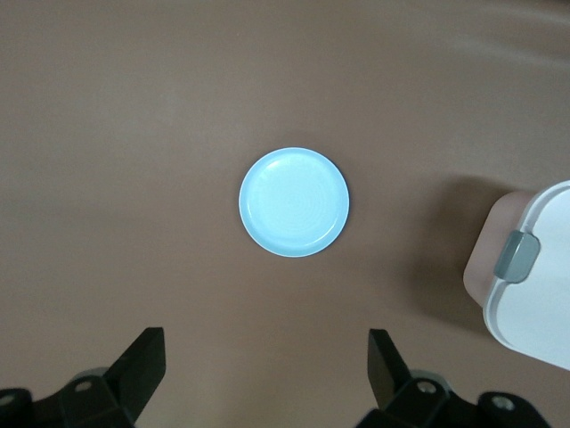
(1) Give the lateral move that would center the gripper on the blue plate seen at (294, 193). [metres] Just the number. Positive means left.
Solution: -0.021
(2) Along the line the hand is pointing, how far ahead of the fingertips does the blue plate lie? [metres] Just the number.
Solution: 0.436
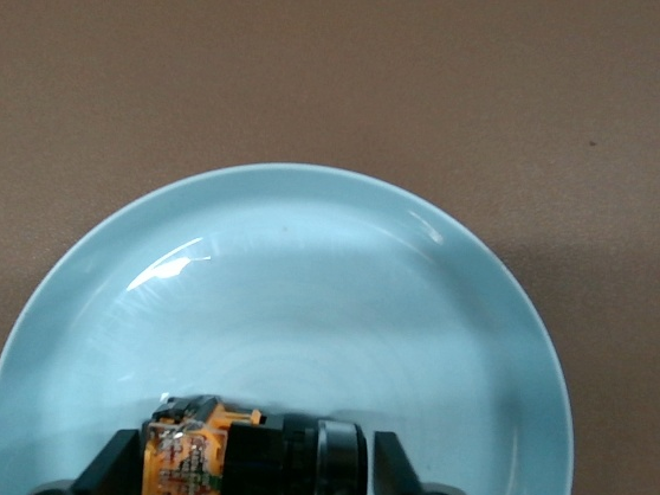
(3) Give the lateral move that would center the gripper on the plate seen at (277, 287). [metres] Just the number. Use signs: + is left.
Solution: -0.008
